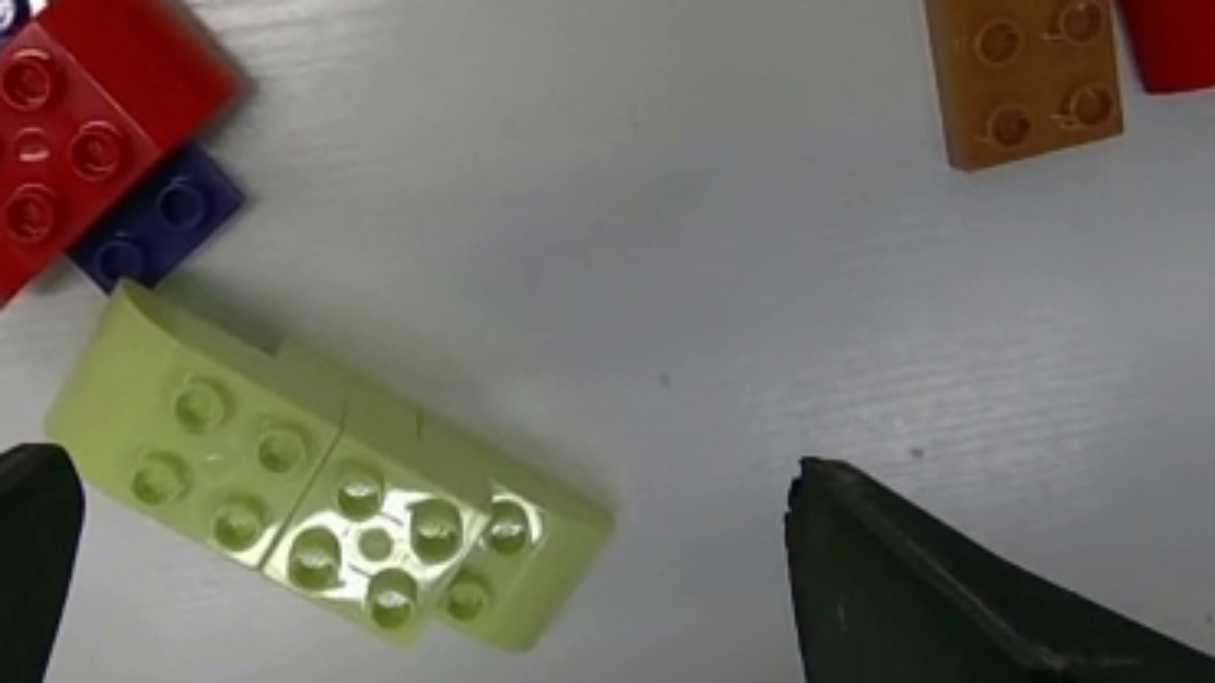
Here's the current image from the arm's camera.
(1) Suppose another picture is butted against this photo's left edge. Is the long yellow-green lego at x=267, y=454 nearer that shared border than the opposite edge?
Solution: yes
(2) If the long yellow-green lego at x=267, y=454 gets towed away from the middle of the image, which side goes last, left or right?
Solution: right
